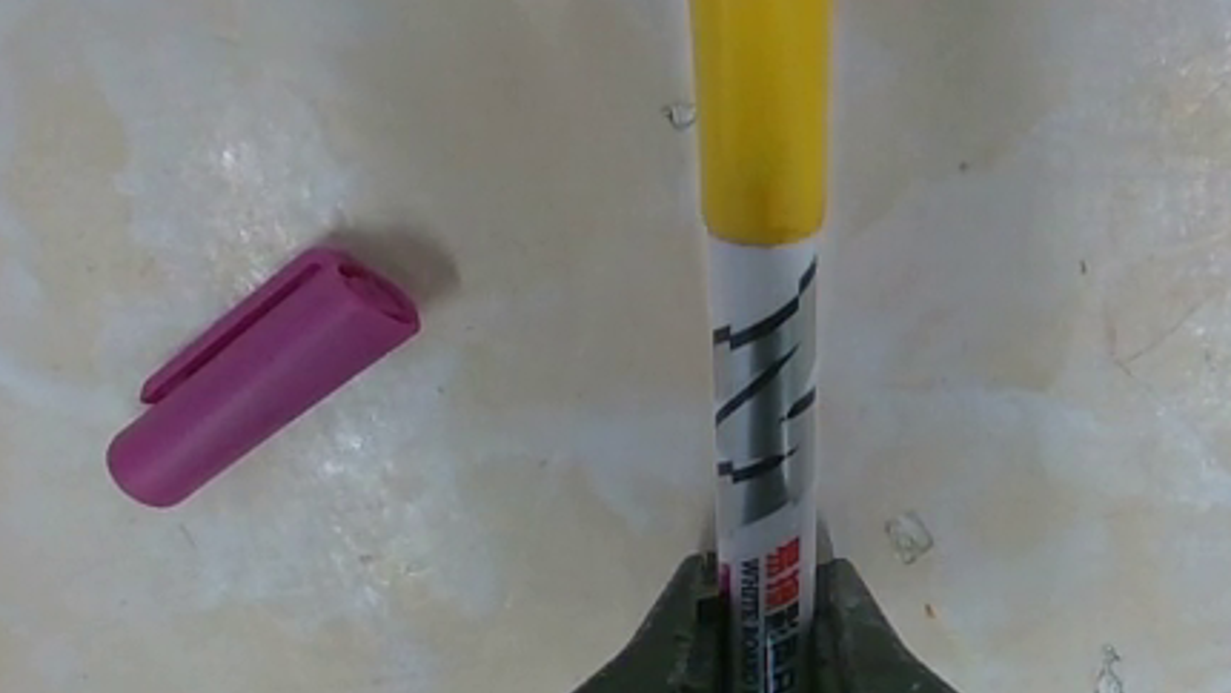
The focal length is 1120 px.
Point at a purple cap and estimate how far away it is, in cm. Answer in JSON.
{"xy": [261, 370], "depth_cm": 12.9}
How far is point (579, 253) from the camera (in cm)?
13.3
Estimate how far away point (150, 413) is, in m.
0.134
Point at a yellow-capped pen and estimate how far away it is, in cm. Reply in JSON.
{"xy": [760, 370], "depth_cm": 10.1}
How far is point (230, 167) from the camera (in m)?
0.128
